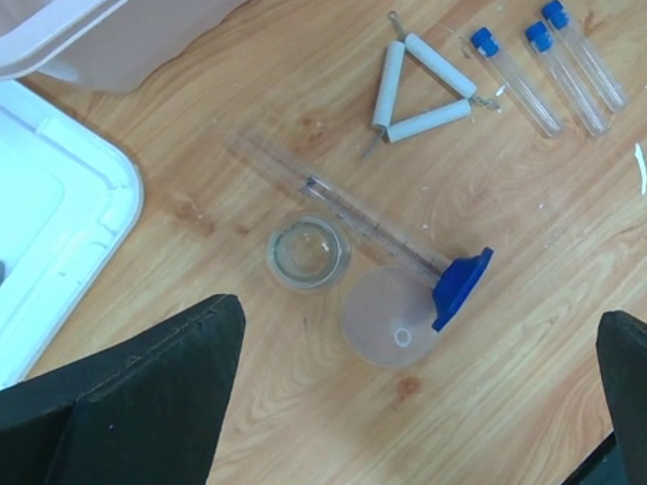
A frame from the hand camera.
Query: camera to the spot at pixel [195, 205] distance pls
(in centimetres) No need to be exact. Answer in a sentence.
Result: Looking through the camera, the spot at pixel [195, 205] is about 40 cm away.
Query: Is the spot at pixel [149, 122] in excess of 20 cm from the lens? Yes or no?
Result: Yes
Query: How far back from the lens is the spot at pixel [16, 167]? (in centimetres) No need to be exact. Answer in a sentence.
Result: From the lens, the spot at pixel [16, 167] is about 40 cm away.
Query: Find the real distance, not the image one, between the spot at pixel [149, 122] and the spot at pixel [210, 118]. (in centimetres) No need to be exact. Answer in a sentence.
Result: A string stretched from the spot at pixel [149, 122] to the spot at pixel [210, 118] would measure 4 cm.
Query: How far is the spot at pixel [258, 26] from me, looking through this camera? (in centimetres) No need to be exact. Answer in a sentence.
Result: The estimated depth of the spot at pixel [258, 26] from the camera is 40 cm.
Query: How far off is the spot at pixel [494, 445] from whoever took this picture? (in centimetres) No need to be exact. Answer in a sentence.
Result: The estimated depth of the spot at pixel [494, 445] from the camera is 38 cm.
Query: Along the viewing direction, how far away is the spot at pixel [577, 7]? (in centimetres) No need to be exact. Answer in a sentence.
Result: The spot at pixel [577, 7] is at a depth of 39 cm.
